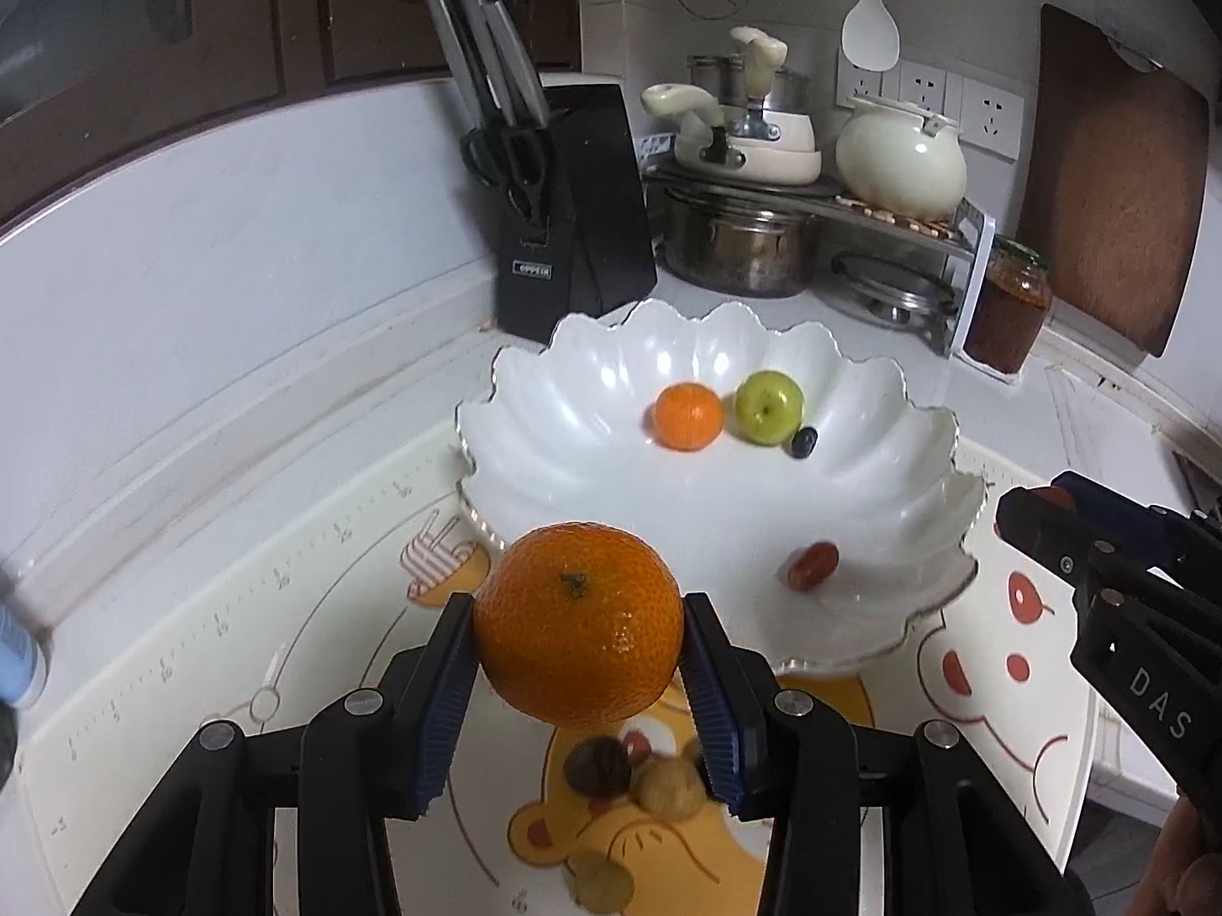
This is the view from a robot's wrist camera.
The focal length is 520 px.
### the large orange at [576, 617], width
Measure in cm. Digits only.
4.3

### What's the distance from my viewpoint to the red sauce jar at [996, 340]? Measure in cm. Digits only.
41.3

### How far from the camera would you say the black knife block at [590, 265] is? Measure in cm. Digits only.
42.2

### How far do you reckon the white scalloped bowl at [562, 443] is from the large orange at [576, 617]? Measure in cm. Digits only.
23.3

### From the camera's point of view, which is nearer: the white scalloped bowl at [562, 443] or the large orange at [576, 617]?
large orange

